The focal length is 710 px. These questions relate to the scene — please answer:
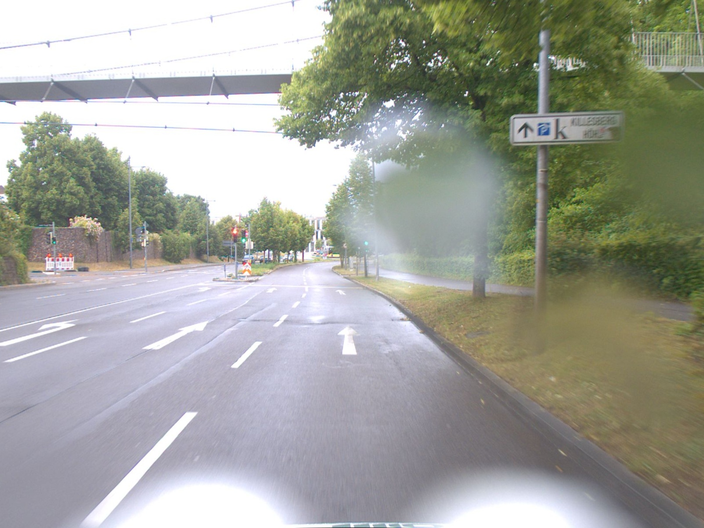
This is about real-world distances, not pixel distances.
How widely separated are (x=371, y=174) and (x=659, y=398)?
48.3 metres

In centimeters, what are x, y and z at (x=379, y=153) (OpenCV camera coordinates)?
(70, -263, 1775)

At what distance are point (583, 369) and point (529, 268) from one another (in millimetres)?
21424

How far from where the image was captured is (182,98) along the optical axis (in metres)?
25.3

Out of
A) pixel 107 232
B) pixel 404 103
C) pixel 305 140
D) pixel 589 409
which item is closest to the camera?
pixel 589 409

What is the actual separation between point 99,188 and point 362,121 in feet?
224

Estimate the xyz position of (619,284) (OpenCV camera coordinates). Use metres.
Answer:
(6.72, 0.48, 17.83)

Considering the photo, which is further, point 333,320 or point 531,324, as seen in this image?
point 333,320

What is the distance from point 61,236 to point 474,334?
52941 mm

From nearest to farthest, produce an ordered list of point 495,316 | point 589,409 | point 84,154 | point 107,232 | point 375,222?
point 589,409 → point 495,316 → point 375,222 → point 107,232 → point 84,154

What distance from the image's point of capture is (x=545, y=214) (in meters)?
32.3

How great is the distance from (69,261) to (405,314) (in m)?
42.7

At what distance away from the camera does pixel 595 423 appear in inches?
241

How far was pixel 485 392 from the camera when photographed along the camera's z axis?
336 inches

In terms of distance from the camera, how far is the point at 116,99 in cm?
2511

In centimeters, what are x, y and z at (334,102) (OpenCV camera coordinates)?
(-38, -337, 1554)

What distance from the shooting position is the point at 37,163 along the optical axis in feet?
228

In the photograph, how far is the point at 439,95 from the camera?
556 inches

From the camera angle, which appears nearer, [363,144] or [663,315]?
[663,315]

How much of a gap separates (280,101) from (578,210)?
48.8 feet

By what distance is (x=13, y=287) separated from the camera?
30.8 metres

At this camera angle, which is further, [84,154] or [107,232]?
[84,154]

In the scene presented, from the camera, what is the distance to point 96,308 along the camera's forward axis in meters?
20.1
